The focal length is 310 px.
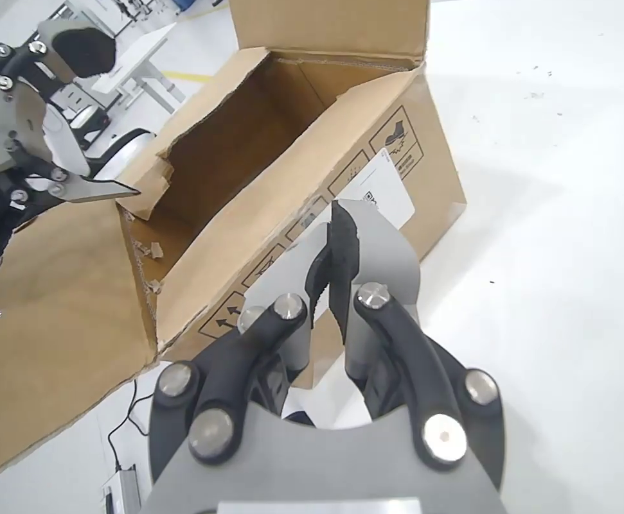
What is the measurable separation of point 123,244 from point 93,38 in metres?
0.16

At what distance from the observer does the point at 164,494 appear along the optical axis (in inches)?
2.17

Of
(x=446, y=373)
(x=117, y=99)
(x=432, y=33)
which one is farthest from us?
(x=117, y=99)

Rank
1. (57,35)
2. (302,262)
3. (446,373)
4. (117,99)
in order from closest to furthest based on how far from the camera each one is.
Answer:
(446,373)
(302,262)
(57,35)
(117,99)

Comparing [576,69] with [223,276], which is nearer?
[223,276]

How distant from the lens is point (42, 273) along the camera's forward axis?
9.50 inches

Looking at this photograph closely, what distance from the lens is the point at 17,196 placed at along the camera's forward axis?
0.22 m

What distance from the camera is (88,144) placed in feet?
13.08

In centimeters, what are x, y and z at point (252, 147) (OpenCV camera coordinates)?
(-8.1, -14.4, 40.2)

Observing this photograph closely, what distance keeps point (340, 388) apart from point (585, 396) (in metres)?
0.18

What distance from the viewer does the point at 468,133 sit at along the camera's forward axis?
12.45 inches

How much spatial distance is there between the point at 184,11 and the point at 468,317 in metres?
7.09

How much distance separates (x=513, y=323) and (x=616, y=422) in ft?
0.27

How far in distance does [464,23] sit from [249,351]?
0.54 metres

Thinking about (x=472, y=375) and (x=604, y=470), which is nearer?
(x=472, y=375)

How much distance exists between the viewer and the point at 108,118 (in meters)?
4.06

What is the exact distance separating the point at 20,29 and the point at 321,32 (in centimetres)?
766.2

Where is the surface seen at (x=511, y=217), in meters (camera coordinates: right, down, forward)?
(0.175, -0.033, 0.256)

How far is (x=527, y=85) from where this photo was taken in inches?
11.75

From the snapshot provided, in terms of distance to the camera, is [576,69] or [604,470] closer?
[604,470]

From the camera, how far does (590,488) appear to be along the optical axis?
16.7 cm

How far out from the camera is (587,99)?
0.26 metres

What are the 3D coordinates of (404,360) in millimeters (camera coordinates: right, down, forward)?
(21, 24, 71)
